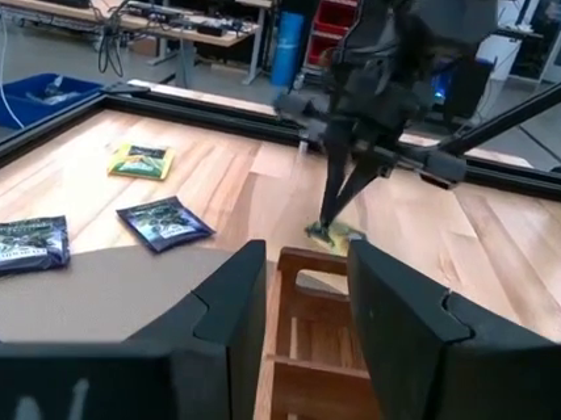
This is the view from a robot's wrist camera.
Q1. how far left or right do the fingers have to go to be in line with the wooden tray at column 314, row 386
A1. right by 1.3 cm

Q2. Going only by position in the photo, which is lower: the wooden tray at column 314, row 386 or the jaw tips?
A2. the wooden tray at column 314, row 386

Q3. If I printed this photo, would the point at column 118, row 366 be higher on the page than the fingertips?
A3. no

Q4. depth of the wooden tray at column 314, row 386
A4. 22.6 cm

